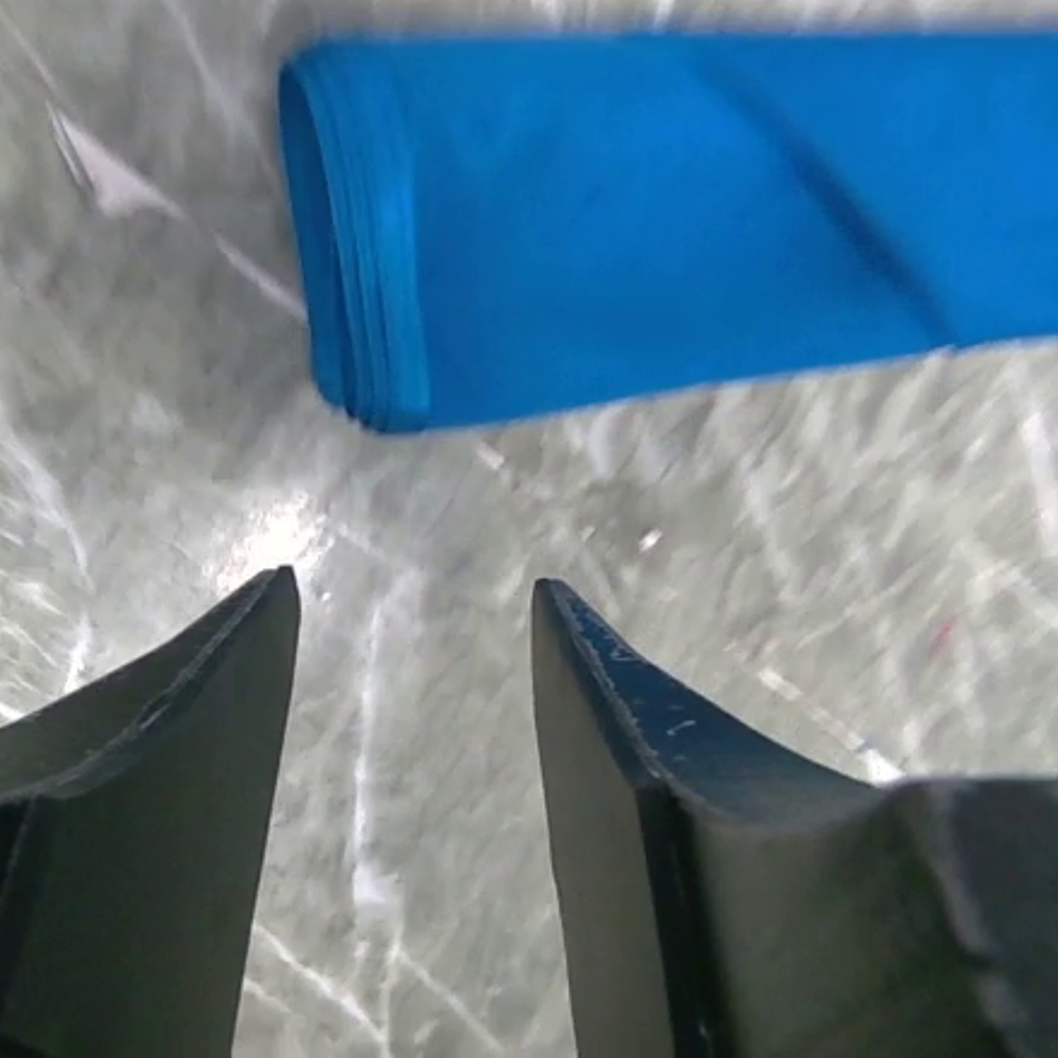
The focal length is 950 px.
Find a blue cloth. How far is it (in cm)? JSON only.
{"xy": [545, 225], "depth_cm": 19.9}
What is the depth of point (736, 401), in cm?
26.2
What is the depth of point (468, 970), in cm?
27.5
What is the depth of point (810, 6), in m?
0.24
